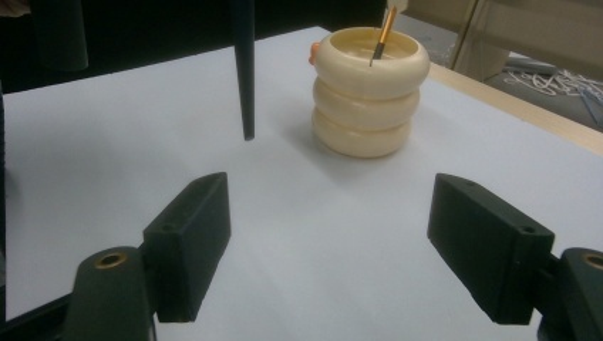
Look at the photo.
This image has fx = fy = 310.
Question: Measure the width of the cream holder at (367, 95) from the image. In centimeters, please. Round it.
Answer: 9 centimeters

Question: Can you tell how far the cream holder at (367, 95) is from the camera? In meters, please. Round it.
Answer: 0.25 meters

